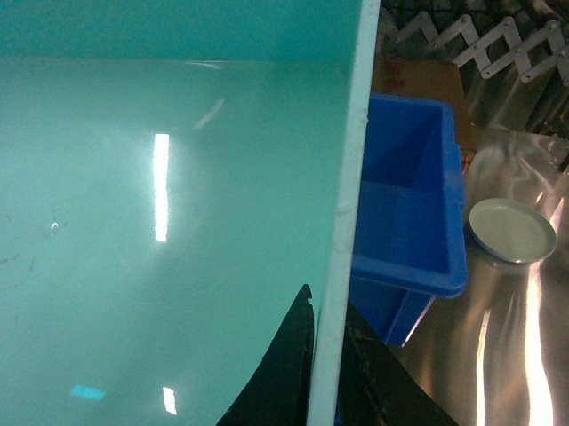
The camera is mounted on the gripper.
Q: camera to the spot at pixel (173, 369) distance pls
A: ~153 millimetres
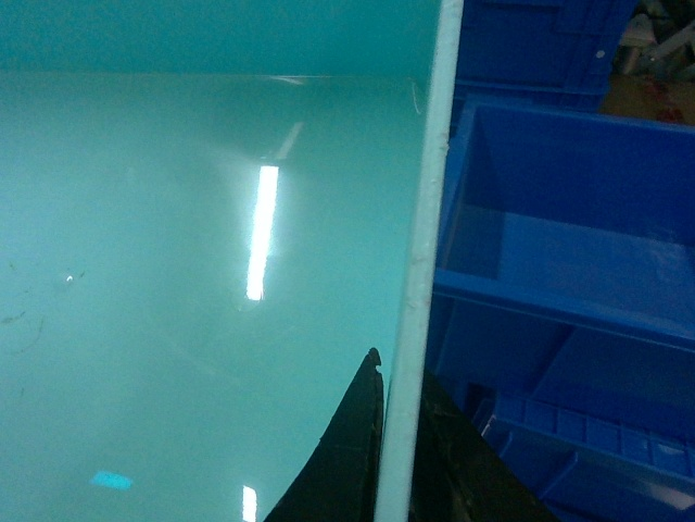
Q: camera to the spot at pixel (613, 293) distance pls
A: ~609 millimetres
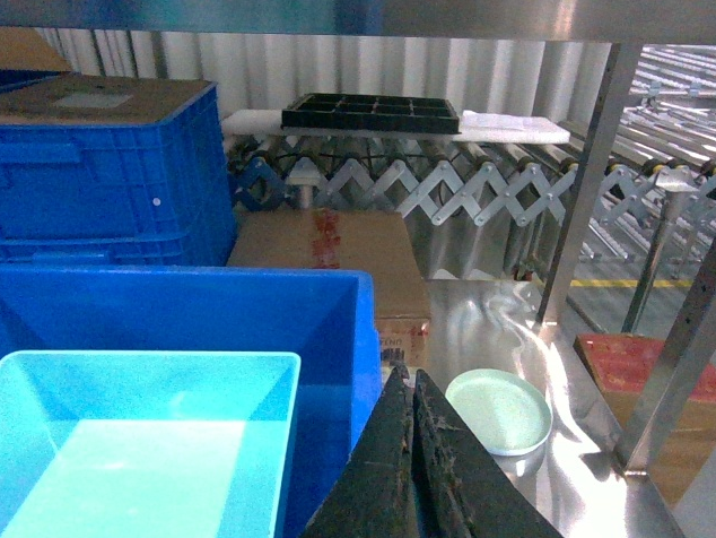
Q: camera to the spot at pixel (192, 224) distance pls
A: ~706 millimetres
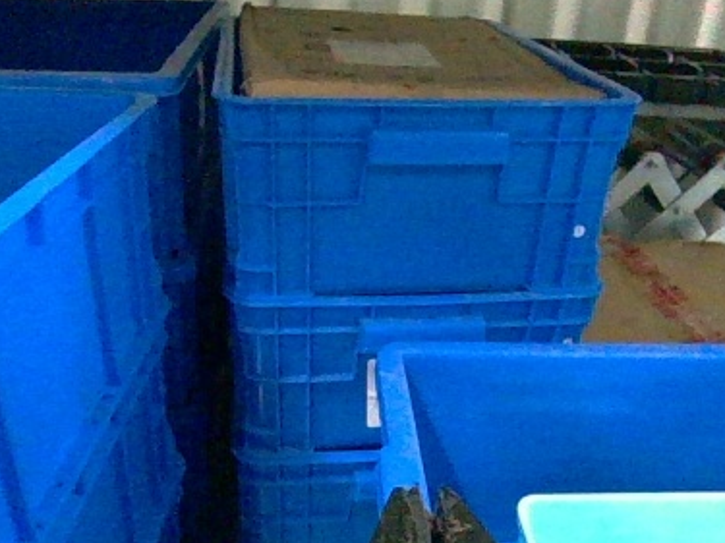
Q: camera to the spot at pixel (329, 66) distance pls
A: ~678 millimetres
